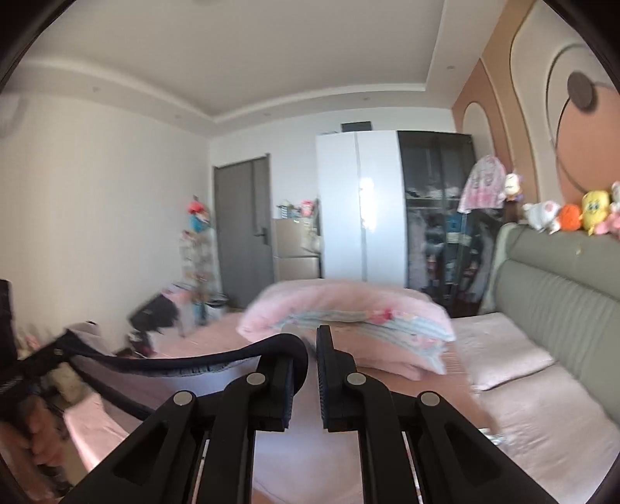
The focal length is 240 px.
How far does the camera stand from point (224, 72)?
5.088ft

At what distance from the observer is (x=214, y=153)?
2850 mm

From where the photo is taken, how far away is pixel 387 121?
2.22 metres

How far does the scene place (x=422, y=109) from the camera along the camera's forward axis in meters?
2.06

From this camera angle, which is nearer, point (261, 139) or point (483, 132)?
point (483, 132)

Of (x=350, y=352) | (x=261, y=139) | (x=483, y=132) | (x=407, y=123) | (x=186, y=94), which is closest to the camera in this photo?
(x=350, y=352)

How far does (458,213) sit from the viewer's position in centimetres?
185.9

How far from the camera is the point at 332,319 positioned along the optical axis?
3.214ft

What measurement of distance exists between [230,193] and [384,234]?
1991 mm

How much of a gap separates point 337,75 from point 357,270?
1.98 m

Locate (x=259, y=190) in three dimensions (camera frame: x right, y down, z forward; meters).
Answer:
(-0.619, -0.952, 2.763)

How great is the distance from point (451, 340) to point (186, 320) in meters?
2.39

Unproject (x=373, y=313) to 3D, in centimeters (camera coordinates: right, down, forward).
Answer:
(25.1, 17.7, 90.8)

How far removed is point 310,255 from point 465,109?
2.24m

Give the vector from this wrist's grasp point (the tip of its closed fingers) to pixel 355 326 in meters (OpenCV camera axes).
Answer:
(0.184, 0.200, 0.807)

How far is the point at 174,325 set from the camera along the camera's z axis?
81.59 inches

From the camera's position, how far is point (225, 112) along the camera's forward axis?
238.9cm

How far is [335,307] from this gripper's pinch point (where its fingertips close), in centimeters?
85.2

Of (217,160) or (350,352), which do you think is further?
(217,160)

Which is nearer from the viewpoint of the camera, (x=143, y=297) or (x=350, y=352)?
(x=350, y=352)

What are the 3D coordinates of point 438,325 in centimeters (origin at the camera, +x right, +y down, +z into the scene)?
(50.9, 22.5, 82.5)

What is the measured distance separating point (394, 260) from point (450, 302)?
2.403 feet

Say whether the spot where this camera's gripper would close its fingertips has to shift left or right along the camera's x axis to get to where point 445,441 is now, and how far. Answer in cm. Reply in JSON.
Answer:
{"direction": "right", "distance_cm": 3.5}

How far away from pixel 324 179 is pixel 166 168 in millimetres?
1799

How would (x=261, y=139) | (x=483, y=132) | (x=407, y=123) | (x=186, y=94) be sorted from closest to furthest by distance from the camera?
(x=483, y=132), (x=186, y=94), (x=407, y=123), (x=261, y=139)

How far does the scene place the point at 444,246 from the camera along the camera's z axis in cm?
196.1

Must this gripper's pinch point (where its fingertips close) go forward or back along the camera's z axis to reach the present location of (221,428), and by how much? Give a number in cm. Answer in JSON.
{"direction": "back", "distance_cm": 7.9}
